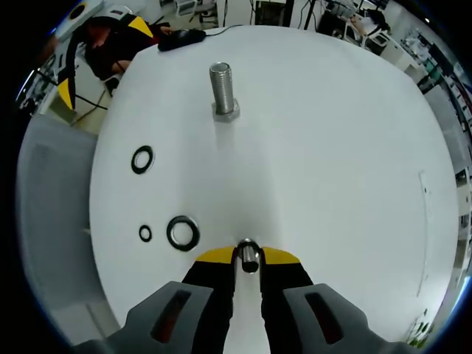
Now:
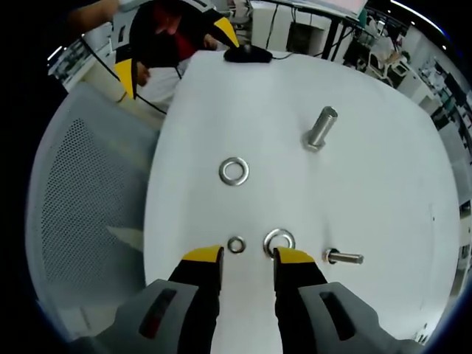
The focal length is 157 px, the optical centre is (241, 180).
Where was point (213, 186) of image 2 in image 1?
[127, 179]
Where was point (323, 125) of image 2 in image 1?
[222, 86]
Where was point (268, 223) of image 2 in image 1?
[172, 212]
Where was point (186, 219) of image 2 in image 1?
[111, 214]
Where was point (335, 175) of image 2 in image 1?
[260, 145]
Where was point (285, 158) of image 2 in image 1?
[192, 137]
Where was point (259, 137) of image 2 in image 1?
[169, 120]
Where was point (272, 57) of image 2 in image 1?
[206, 35]
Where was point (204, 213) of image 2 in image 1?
[122, 206]
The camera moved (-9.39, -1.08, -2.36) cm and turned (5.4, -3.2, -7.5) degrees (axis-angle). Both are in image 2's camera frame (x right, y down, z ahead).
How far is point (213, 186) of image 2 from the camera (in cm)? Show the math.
In image 1: (127, 179)
Lens distortion: too large to triangulate
Estimated depth ≈ 18.2 cm
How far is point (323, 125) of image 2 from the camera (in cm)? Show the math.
In image 1: (222, 86)
Lens distortion: too large to triangulate
Estimated depth ≈ 15.3 cm
